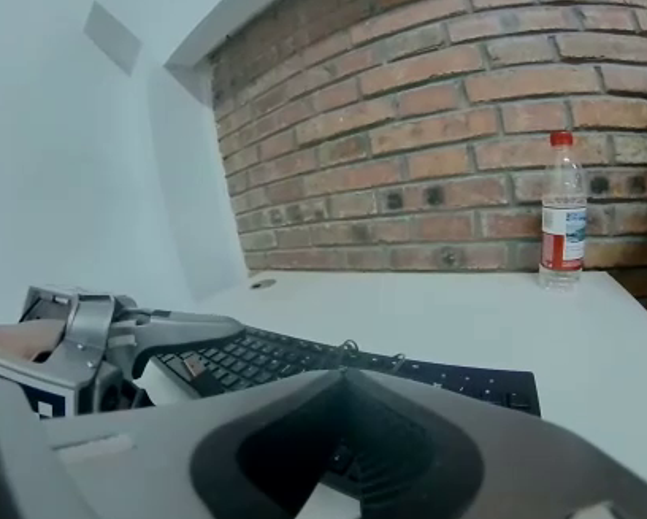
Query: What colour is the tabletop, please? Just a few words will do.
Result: It is white
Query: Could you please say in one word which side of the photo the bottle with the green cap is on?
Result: Red-capped
Query: For point x=555, y=342 and the bottle near x=565, y=211, whose distance to the camera is larger?
Result: bottle near x=565, y=211
Query: what depth is point x=367, y=322 at
In centimeters, please. A rough figure will do. Leave out the unit.
Result: 35
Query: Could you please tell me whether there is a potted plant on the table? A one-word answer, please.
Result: No
Query: How far away does point x=449, y=156 sit from the point where this was shot in centimeters? A rough figure will do. Leave out the unit.
Result: 38
Query: From this vantage point, how far off is point x=554, y=245 in centimeters? A rough figure will do. Leave out the unit.
Result: 25
